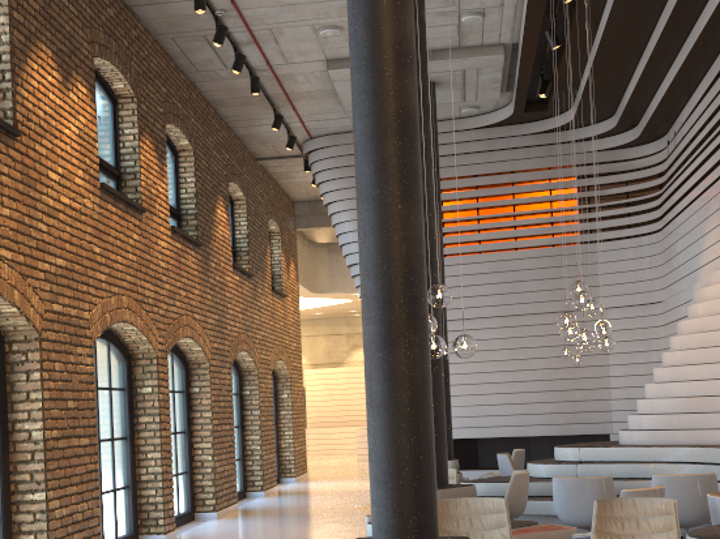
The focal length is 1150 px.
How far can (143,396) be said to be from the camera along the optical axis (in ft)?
43.8

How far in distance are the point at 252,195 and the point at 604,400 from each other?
7.13 metres

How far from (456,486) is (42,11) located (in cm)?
571

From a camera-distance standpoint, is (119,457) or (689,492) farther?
(119,457)

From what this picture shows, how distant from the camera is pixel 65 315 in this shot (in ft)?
34.1

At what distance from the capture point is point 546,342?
1872cm

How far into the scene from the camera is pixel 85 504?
1043cm

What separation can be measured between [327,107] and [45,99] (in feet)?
27.1

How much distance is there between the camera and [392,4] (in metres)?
6.58

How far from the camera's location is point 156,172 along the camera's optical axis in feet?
45.8

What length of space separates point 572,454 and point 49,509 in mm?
6546

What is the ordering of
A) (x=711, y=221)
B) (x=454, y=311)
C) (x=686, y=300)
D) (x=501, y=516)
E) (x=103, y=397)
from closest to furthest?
(x=501, y=516), (x=103, y=397), (x=711, y=221), (x=686, y=300), (x=454, y=311)

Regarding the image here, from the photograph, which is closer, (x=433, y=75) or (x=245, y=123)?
(x=433, y=75)

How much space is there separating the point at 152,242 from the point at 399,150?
760cm

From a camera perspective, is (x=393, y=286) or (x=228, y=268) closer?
(x=393, y=286)

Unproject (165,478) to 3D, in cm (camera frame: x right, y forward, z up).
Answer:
(-229, 1332, -246)

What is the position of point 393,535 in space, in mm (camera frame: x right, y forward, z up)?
(189, 6231, -1460)

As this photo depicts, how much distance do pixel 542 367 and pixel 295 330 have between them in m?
7.68

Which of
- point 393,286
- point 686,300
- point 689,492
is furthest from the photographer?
point 686,300

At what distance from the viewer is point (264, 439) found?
2022 cm

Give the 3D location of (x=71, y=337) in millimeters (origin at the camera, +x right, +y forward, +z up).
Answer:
(-2646, 10417, -618)

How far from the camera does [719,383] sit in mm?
12689

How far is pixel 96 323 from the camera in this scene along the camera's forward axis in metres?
11.2
